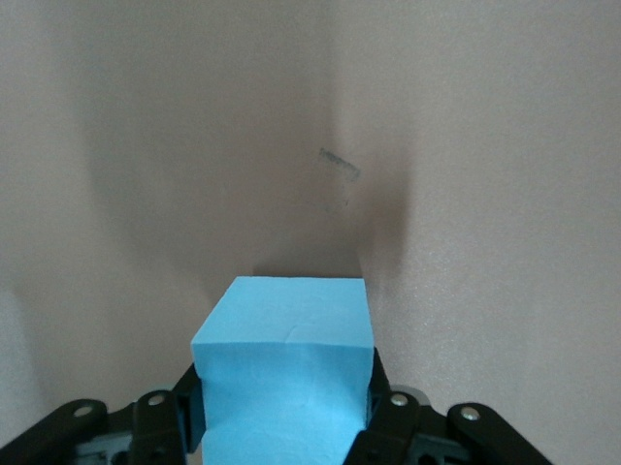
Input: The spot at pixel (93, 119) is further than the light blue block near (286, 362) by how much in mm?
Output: 51 millimetres.
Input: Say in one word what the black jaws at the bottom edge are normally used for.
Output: Gripping
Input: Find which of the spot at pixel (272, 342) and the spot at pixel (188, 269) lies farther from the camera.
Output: The spot at pixel (188, 269).
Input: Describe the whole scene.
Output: A light blue block sits at the bottom centre, between the black jaws of a gripper. Behind it is a plain, pale greyish-beige surface with soft shadows and a small grey mark.
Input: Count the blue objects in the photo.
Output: There is one blue object.
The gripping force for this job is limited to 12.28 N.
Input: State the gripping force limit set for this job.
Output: The gripping force limit is 12.28 N.
